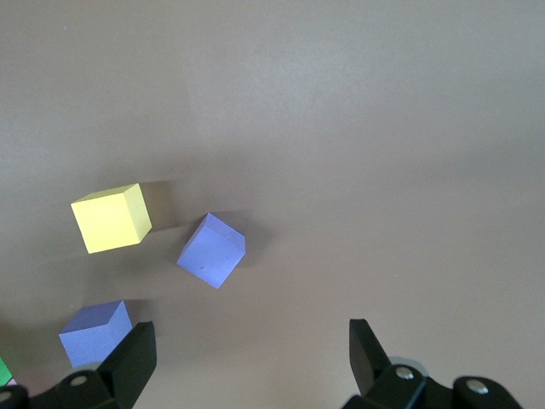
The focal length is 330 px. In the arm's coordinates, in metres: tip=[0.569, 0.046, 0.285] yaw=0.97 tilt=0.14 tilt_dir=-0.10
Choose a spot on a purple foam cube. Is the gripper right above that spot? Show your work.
Purple foam cube: at (215, 249)
Where the gripper would land: (249, 199)
Offset right in the picture ≈ -0.042 m
Offset up in the picture ≈ -0.047 m
Picture right, in the arm's axes = (cos(yaw), sin(yaw)) = (cos(0.97), sin(0.97)) = (0.565, 0.825)
Picture up, in the arm's axes = (-sin(yaw), cos(yaw)) = (-0.825, 0.565)
Move = offset right · picture right + offset up · picture up = -0.042 · (0.565, 0.825) + (-0.047) · (-0.825, 0.565) = (0.015, -0.061) m
Goal = tip + move = (0.569, 0.046) + (0.015, -0.061) = (0.584, -0.015) m
Distance to move = √(0.015² + (-0.061)²) = 0.063 m
Lined up (within 0.02 m)? 0.063 ≥ 0.02, so no
